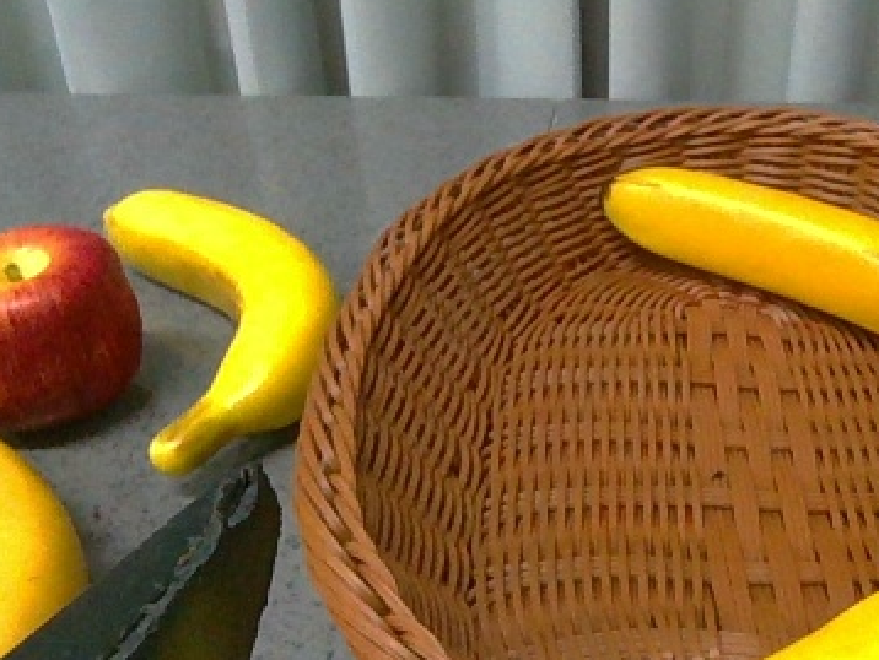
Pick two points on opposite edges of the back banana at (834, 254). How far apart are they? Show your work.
Real size: about 4.0 cm
Edge pixels: (810, 307), (855, 211)
Apparent size = sqrt((855 - 810)^2 + (307 - 211)^2) = 106 px
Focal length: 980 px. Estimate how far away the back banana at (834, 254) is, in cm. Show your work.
Distance = focal length * real size / apparent size = 980 * 4.0 / 106 = 37.0 cm
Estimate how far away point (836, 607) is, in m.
0.27
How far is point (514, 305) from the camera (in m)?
0.38
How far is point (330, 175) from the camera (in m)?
0.53
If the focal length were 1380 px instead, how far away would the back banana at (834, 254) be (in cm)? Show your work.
Distance = focal length * real size / apparent size = 1380 * 4.0 / 106 = 52.1 cm
